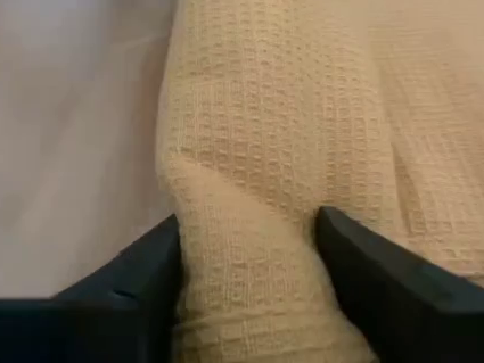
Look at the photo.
Prompt: wrist cam says up or down from the gripper's centerline for the cloth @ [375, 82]?
Response: The answer is up.

Prompt: The cloth sits on which side of the fingers, left or right?
Response: right

Prompt: Along the gripper's pointing direction, how far is the fingertip plane from the cloth (centimeters)?
Response: Approx. 4.4 centimeters.

